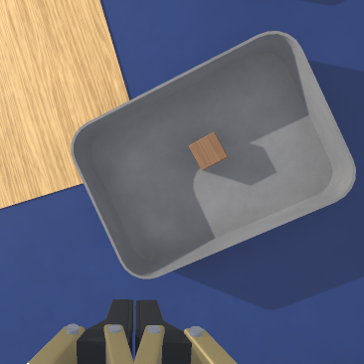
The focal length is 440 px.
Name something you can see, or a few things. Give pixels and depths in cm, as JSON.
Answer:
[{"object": "bin", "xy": [238, 192], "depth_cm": 45.4}, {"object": "cube", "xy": [208, 151], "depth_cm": 42.7}]

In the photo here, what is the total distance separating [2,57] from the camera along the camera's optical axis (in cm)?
46.8

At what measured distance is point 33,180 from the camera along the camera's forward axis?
47.1 centimetres

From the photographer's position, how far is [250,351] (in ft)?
1.523

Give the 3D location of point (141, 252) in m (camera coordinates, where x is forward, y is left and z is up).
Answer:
(0.463, 0.044, -0.076)

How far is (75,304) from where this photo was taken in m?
0.474

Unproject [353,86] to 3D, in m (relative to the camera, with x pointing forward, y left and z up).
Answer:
(0.449, -0.163, 0.091)

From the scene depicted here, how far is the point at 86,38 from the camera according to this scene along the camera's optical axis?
1.514 feet

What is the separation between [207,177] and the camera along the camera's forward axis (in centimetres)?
45.6

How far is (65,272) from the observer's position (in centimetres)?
47.4

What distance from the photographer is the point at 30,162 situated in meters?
0.470

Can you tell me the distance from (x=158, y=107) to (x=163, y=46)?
0.207 ft
